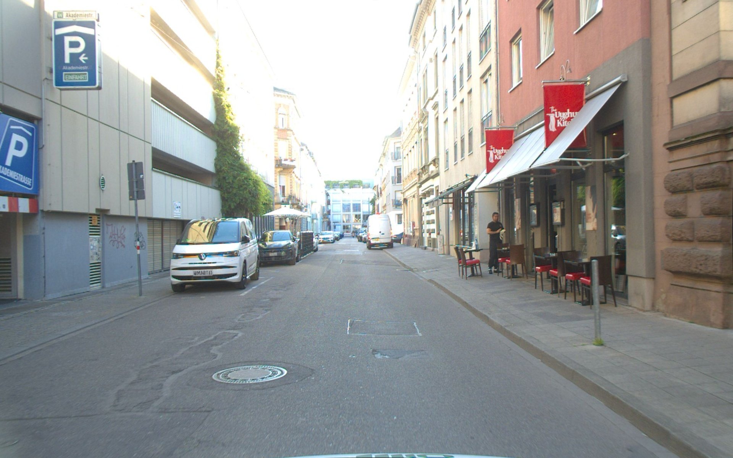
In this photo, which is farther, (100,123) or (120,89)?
(120,89)

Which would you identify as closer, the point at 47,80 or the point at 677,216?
the point at 677,216

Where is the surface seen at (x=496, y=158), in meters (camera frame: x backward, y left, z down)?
(-17.48, -3.51, -1.82)

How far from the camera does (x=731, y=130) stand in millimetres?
7825

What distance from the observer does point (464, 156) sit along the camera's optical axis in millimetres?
26628

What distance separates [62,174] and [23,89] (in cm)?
224

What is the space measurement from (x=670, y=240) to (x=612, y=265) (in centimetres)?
240

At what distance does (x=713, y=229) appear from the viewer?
8119mm

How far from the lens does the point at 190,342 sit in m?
8.71

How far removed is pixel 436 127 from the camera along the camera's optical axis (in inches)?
1393

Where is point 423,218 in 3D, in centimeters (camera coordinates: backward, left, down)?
(-4065, -340, -41)

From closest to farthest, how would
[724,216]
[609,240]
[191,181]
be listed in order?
1. [724,216]
2. [609,240]
3. [191,181]

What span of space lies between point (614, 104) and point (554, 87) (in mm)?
3399

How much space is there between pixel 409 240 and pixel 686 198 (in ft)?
142

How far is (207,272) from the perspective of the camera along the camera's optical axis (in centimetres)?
1571

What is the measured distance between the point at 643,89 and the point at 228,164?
25.4 metres

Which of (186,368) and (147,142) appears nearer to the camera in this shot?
(186,368)

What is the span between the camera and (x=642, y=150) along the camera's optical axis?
9954mm

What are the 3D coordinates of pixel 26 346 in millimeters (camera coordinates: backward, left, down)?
(-9001, 5058, 1686)

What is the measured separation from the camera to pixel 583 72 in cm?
1246

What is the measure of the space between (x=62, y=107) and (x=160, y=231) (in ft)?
31.8

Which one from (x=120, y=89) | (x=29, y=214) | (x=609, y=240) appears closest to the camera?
(x=609, y=240)

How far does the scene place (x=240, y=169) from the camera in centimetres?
3309
